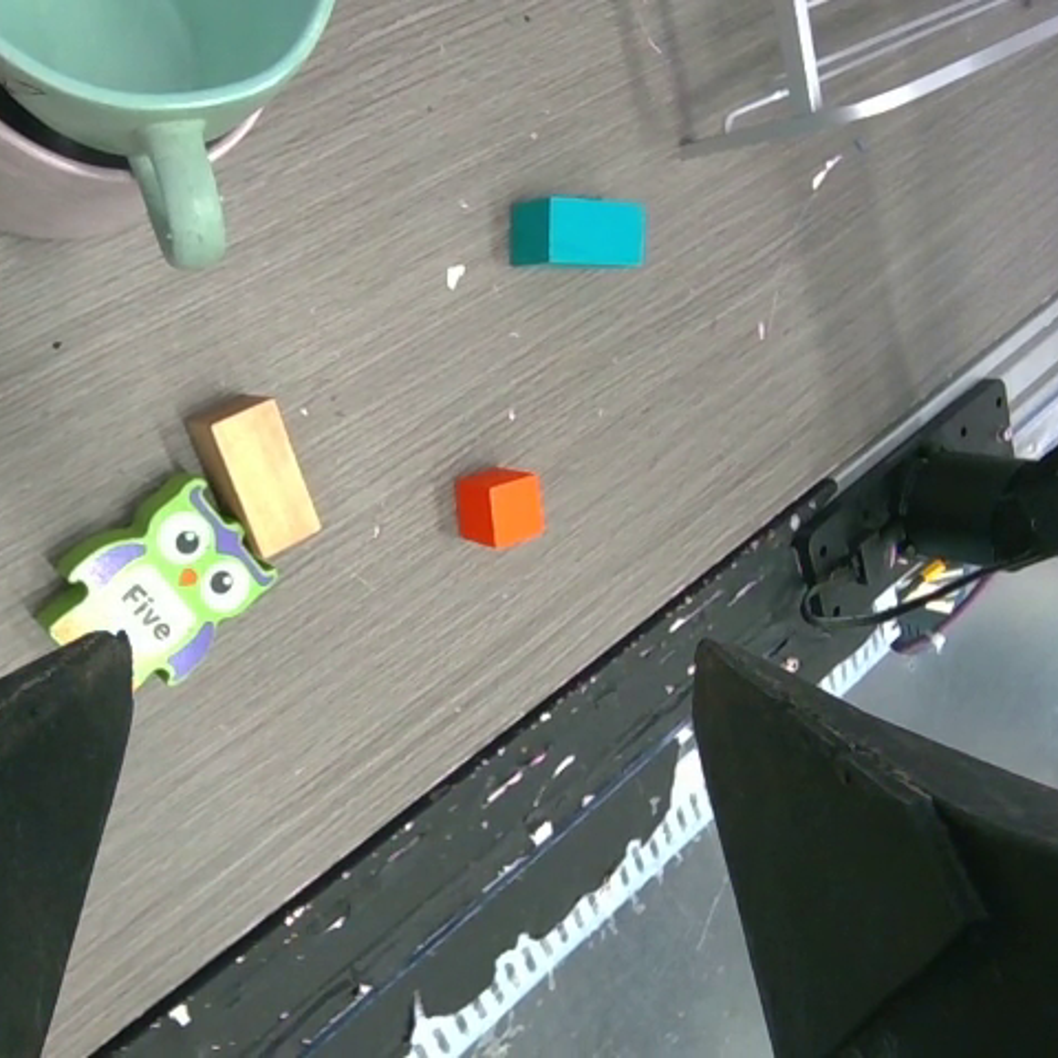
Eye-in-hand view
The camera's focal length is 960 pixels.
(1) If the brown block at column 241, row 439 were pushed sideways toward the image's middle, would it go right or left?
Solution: right
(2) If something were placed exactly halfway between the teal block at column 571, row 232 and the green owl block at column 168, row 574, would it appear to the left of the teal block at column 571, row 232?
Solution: yes
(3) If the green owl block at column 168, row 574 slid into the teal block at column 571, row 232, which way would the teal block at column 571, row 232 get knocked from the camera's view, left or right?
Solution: right
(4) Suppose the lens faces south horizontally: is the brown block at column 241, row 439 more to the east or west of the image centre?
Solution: east
